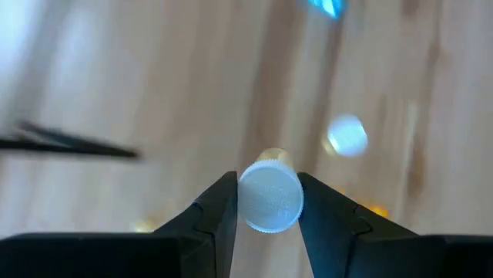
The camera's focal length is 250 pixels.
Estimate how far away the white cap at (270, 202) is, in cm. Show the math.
True size ≈ 2.6 cm
Edge pixels: (270, 160), (270, 232)
Size in the image = 232 - 160 = 72 px
Distance = focal length * true size / size in the image = 250 * 2.6 / 72 = 9.0 cm
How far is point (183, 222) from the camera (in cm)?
6.3
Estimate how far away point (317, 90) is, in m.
0.274
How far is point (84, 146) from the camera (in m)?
0.299
